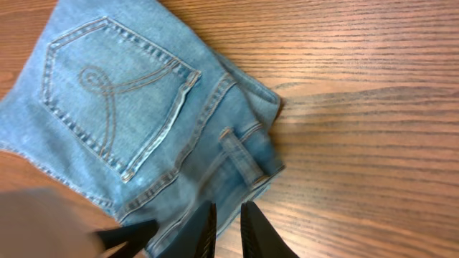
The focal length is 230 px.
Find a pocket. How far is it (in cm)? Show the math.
Pixel: (118, 83)
Opposite edges: (77, 137), (141, 36)
Span in pixels = √((141 − 77)² + (137 − 36)²) = 120 px
Real span ≈ 13.8 cm
Distance from the camera = focal length × real span / span in pixels = 230 × 13.8 / 120 = 26.4 cm
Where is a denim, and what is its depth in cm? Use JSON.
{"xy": [136, 115], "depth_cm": 24.6}
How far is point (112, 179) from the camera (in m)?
0.253
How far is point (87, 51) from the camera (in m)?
0.264
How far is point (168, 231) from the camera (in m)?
0.219
